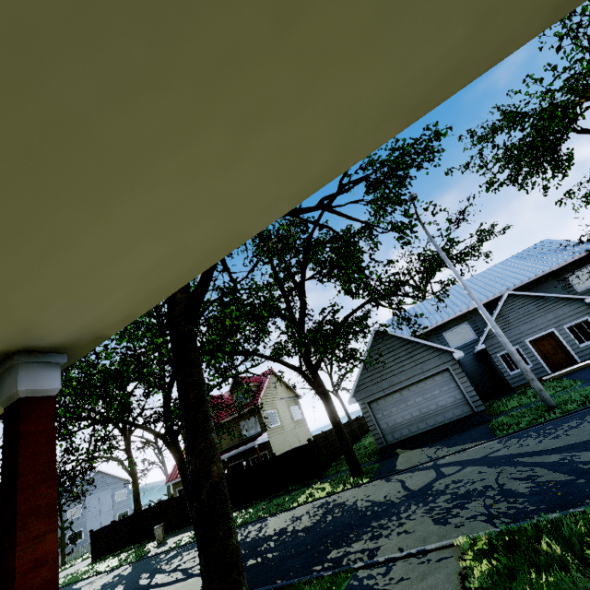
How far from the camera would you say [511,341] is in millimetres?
19156

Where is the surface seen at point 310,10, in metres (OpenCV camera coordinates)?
(0.03, -0.61, 0.63)

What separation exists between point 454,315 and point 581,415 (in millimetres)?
14064

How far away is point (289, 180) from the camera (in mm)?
1021

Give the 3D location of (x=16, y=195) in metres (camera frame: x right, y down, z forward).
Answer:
(-0.70, -0.25, 0.74)

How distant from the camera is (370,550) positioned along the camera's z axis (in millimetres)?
6520

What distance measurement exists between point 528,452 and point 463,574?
5656mm

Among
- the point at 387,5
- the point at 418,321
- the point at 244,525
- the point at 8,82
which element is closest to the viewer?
the point at 8,82

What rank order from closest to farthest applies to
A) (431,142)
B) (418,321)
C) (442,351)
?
(431,142) < (442,351) < (418,321)

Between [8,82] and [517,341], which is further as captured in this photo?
[517,341]

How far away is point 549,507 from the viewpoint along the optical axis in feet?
17.4

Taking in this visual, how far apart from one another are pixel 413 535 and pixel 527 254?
27.1 meters

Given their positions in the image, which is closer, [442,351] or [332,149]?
[332,149]

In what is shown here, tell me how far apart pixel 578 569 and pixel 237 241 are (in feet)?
18.1

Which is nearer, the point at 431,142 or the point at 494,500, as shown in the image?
the point at 494,500

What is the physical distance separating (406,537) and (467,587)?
265 cm

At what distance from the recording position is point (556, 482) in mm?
6043

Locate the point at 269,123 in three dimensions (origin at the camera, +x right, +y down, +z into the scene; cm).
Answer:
(-7, -48, 82)

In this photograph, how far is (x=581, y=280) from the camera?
20.6 m

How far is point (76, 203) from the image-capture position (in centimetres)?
81

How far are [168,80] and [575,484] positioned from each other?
28.3ft

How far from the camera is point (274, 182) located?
1.01m

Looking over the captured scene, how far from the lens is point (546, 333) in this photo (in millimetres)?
18438
